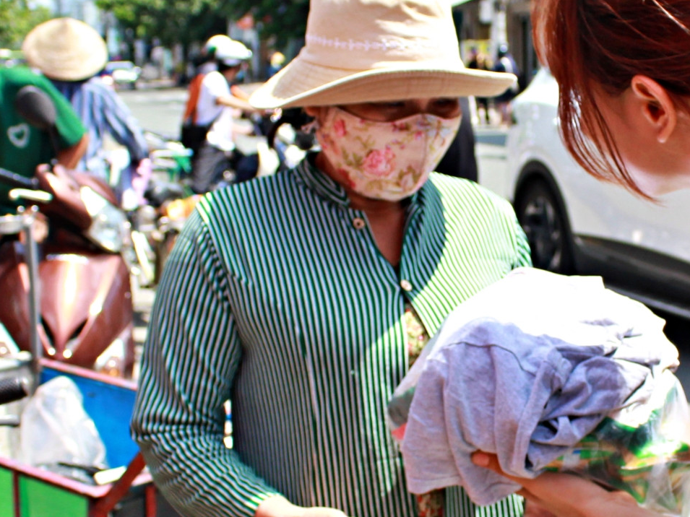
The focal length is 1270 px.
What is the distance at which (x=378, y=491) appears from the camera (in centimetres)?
199

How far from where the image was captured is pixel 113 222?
18.3 feet

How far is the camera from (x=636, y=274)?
7.46 metres

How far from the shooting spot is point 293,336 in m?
1.99

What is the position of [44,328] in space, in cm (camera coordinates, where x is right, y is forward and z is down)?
(-116, 513, 28)

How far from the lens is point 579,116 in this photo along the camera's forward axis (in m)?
1.51

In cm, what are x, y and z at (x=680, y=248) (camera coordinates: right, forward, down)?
(182, 680, -6)

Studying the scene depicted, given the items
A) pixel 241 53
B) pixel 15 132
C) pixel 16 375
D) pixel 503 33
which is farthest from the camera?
pixel 503 33

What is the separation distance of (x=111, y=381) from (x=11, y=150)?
2.28 m

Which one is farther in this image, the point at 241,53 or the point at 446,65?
the point at 241,53

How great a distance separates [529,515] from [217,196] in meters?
0.72

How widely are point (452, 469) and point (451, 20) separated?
94cm

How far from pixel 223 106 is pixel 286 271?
8.60 m

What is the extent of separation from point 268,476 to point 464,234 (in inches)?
21.4

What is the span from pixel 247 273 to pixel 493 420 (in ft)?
1.89

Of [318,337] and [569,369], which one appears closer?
[569,369]

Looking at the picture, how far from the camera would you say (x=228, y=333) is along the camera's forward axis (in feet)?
6.71

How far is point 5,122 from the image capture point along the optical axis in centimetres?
568

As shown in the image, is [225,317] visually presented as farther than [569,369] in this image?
Yes

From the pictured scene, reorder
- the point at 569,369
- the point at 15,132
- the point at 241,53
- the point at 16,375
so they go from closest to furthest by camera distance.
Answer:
the point at 569,369 → the point at 16,375 → the point at 15,132 → the point at 241,53

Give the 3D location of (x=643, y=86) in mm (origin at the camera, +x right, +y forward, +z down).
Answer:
(319, 1351, -185)

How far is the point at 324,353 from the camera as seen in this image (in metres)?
1.99

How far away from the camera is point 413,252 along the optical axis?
6.96ft
